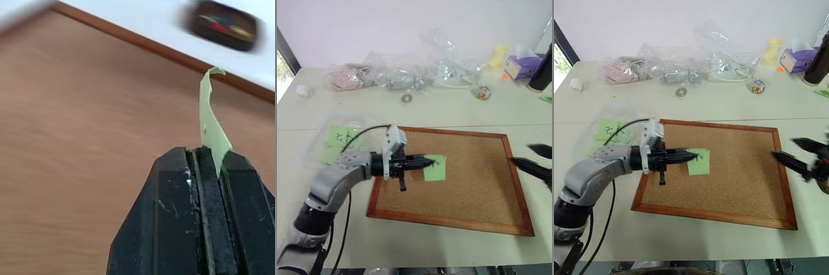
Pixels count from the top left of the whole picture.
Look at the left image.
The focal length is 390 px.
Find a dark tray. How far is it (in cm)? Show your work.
Position in the image: (225, 24)
Opposite edges: (188, 12), (257, 38)
Apparent size = sqrt((257 - 188)^2 + (38 - 12)^2) = 74 px
Actual size: about 8.6 cm
Distance from the camera = focal length * actual size / apparent size = 390 * 8.6 / 74 = 45.3 cm
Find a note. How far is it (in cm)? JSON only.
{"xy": [212, 124], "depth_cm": 9.9}
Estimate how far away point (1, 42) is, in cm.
29.2
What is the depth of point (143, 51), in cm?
34.9
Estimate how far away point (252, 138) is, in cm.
29.0
